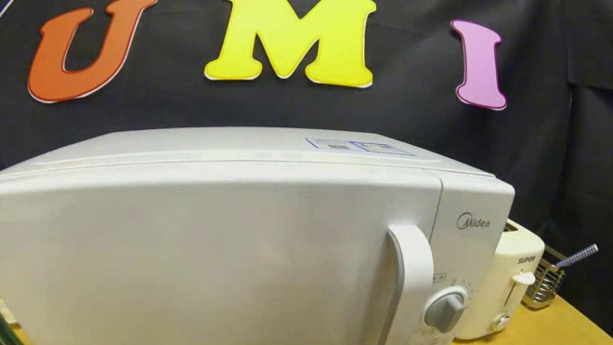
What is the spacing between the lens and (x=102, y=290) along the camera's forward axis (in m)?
0.141

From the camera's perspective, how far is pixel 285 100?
22.34 inches

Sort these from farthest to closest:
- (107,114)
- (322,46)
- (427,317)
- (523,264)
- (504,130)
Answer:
(504,130), (322,46), (107,114), (523,264), (427,317)

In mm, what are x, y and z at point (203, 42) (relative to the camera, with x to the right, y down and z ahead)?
(-203, -300, 512)

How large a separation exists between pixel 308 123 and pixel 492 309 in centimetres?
47.8

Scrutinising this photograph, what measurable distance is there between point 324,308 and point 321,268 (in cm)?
3.6

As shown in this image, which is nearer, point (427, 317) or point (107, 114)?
point (427, 317)

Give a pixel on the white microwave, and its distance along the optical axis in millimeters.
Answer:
[213,268], 150 millimeters

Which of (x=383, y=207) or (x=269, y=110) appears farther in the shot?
(x=269, y=110)

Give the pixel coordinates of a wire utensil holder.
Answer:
[549,285]

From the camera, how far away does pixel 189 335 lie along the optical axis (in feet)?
0.520

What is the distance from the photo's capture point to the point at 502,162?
66.5 cm

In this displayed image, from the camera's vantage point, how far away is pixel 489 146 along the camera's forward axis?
0.653 meters

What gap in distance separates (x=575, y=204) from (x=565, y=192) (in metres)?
0.057

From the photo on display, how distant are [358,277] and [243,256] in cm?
7.1

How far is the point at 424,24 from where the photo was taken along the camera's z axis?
597mm

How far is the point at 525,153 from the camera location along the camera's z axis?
2.205 ft

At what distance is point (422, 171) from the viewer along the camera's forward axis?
17.0 centimetres

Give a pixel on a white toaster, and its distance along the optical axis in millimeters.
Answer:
(510, 282), 247 millimeters

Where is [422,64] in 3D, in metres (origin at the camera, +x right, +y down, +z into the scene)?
(0.246, -0.292, 0.602)
